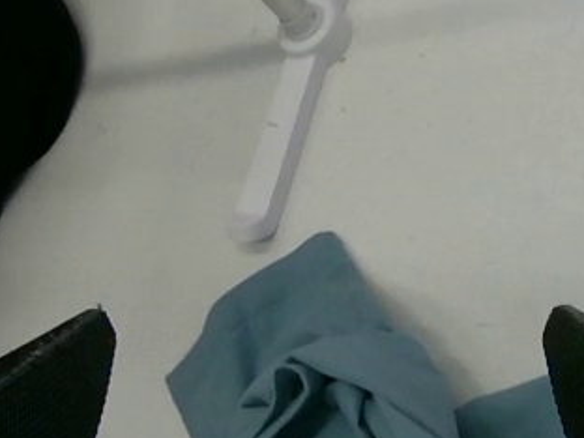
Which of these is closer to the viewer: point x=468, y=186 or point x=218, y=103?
point x=468, y=186
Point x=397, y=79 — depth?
56.3 cm
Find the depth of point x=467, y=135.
51.3 cm
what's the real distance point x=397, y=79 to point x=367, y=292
18.1 cm
